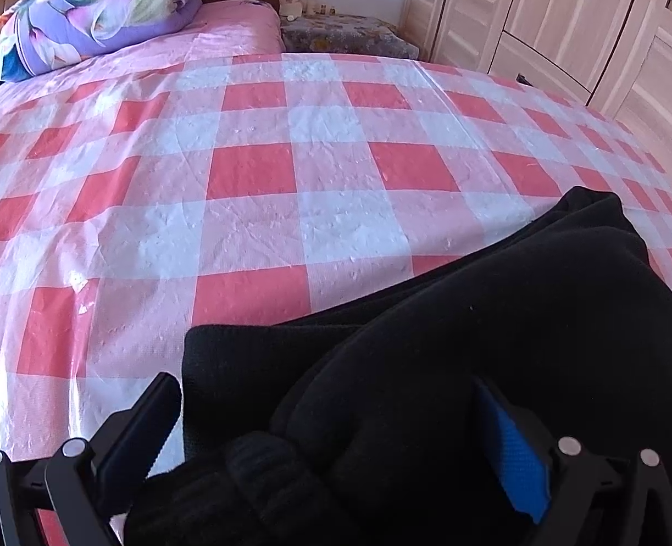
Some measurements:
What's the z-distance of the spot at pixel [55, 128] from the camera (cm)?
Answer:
Roughly 25.3 centimetres.
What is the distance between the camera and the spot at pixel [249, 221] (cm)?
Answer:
Roughly 18.8 centimetres.
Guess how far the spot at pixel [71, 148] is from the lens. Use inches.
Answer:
Roughly 9.2 inches.
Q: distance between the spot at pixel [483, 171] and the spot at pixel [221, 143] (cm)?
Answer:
Roughly 20.1 centimetres.
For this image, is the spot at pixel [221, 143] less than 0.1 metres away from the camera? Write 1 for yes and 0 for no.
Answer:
0
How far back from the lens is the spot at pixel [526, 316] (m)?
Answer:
Roughly 0.104 metres.
